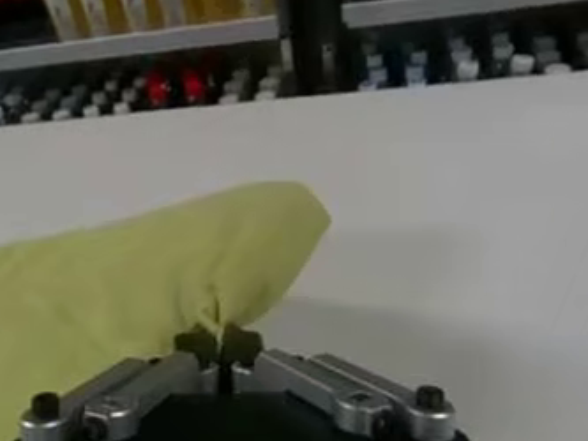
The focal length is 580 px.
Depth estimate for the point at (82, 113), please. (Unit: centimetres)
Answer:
121.2 cm
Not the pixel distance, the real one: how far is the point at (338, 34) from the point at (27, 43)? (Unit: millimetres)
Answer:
599 mm
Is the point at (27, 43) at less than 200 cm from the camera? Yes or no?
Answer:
yes
